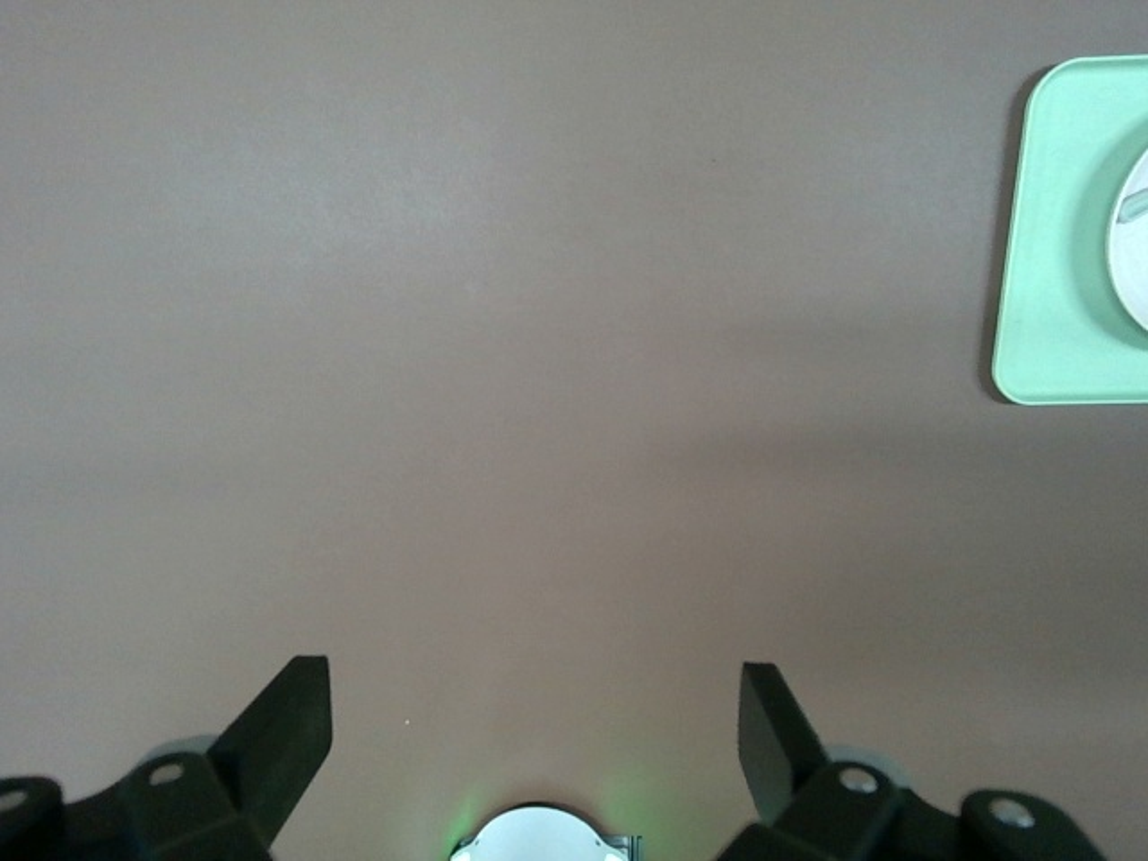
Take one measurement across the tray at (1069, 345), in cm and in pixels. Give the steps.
Physical size ≈ 26.7 cm
Edges: (1069, 61), (1069, 402)
Size in pixels = 402 − 61 = 341 px
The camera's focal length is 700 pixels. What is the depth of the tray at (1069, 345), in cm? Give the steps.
Depth = focal length × physical size ÷ size in pixels = 700 × 26.7 ÷ 341 = 54.8 cm
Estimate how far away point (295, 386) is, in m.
0.609
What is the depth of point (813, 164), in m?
0.550
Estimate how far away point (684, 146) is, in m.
0.549
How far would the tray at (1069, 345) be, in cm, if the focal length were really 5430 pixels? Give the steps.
Depth = focal length × physical size ÷ size in pixels = 5430 × 26.7 ÷ 341 = 425.2 cm
